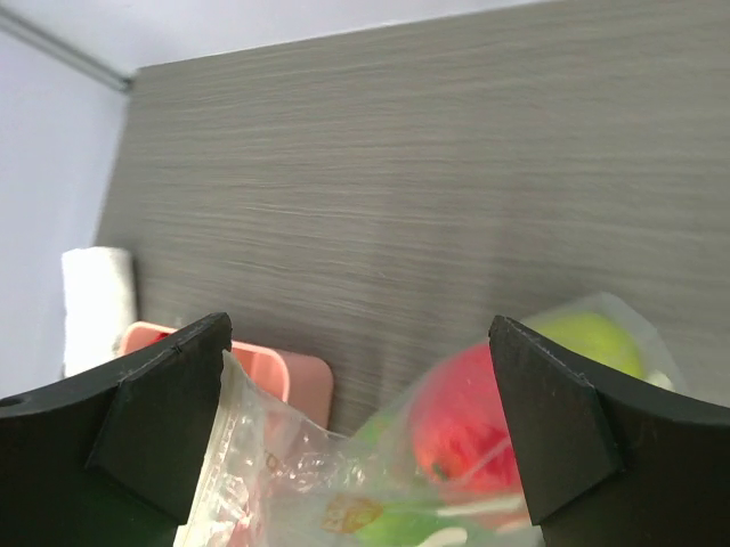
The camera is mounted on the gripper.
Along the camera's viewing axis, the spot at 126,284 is 23.5 inches out.
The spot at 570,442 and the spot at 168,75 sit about 29.3 inches from each other.
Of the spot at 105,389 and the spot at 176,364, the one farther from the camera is the spot at 176,364.
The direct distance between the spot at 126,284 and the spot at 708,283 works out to 24.9 inches.
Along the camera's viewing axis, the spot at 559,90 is 14.7 inches out.
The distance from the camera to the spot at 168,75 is 26.1 inches.
